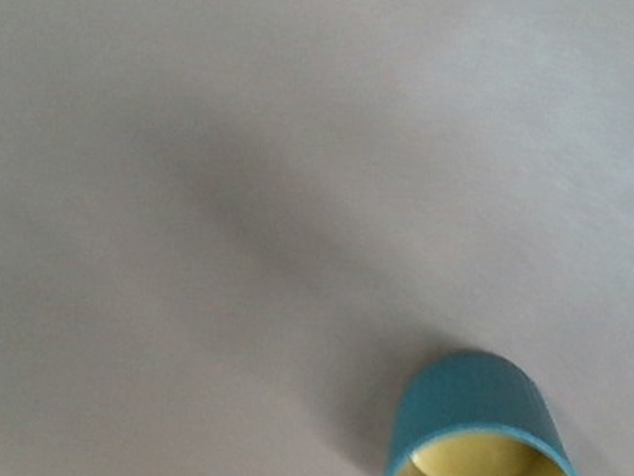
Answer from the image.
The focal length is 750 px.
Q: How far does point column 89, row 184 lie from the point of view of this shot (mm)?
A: 373 mm
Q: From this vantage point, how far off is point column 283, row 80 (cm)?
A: 34.9 cm
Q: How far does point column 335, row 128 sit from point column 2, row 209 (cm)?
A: 17.1 cm
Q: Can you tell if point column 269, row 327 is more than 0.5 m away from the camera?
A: no
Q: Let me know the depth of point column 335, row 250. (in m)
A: 0.358 m
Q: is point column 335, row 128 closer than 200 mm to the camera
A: no
